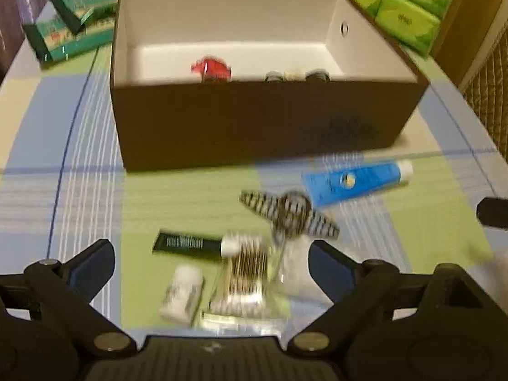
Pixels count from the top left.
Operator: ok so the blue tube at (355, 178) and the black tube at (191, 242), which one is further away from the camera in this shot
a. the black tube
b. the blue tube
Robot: b.
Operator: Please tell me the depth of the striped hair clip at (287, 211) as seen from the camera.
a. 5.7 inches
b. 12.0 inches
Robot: b.
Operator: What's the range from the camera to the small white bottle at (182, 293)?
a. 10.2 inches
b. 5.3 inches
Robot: a.
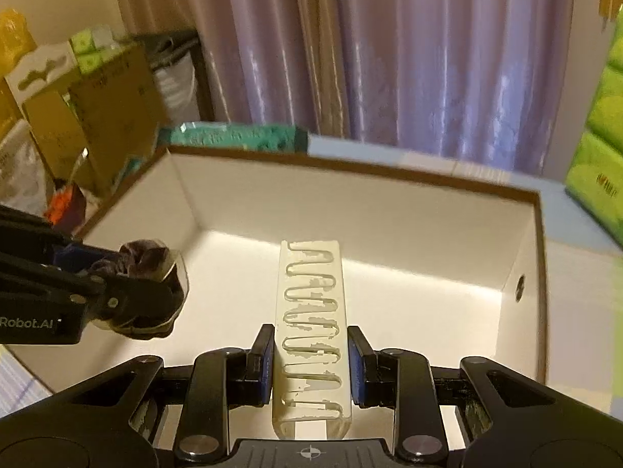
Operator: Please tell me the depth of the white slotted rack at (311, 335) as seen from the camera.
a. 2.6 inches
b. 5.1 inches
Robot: b.
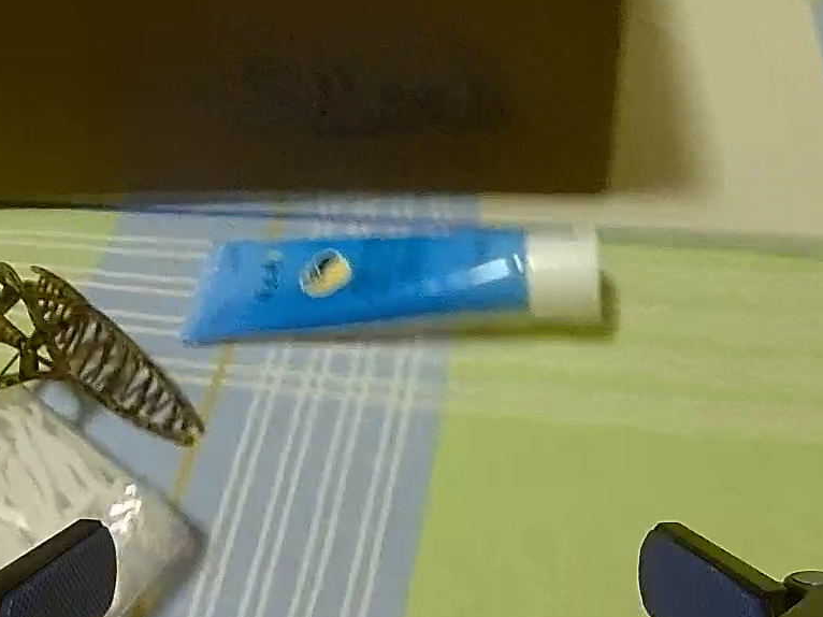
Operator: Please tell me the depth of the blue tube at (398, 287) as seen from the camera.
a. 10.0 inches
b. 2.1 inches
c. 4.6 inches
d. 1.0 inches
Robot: a.
